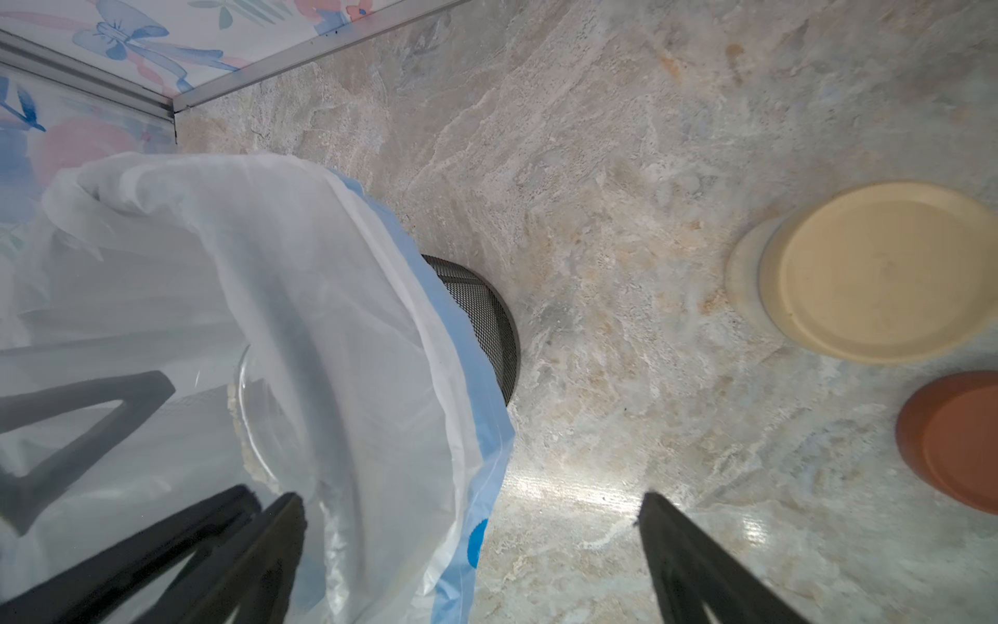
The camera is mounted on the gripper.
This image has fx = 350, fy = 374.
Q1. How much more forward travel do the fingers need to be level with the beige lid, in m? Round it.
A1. 0.10

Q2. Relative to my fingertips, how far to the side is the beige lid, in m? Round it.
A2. 0.19 to the right

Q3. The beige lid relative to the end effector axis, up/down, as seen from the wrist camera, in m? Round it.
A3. 0.03 up

